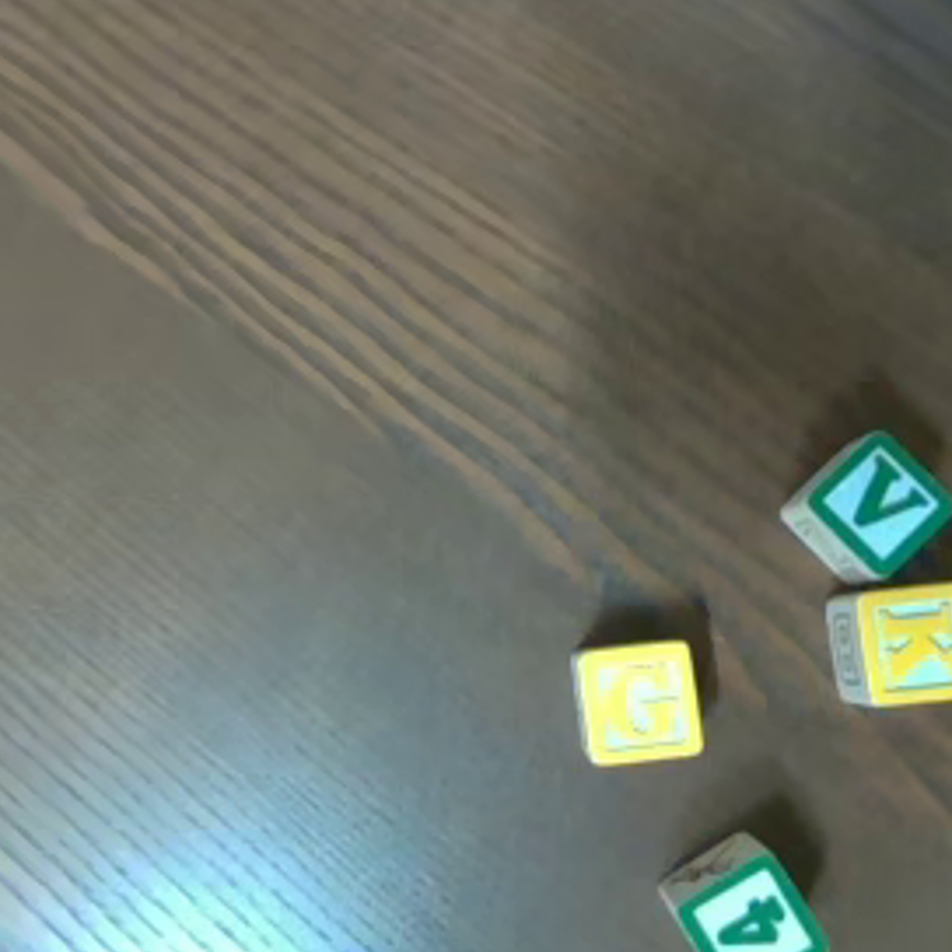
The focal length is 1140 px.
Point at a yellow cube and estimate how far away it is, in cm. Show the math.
Position in the image: (631, 680)
Edges: (631, 644), (645, 762)
Apparent span = sqrt((645 - 631)^2 + (762 - 644)^2) = 119 px
Physical span: about 3.1 cm
Depth = focal length * physical span / apparent span = 1140 * 3.1 / 119 = 29.7 cm
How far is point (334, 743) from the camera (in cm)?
33.8
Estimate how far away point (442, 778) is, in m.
0.33
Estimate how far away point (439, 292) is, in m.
0.36
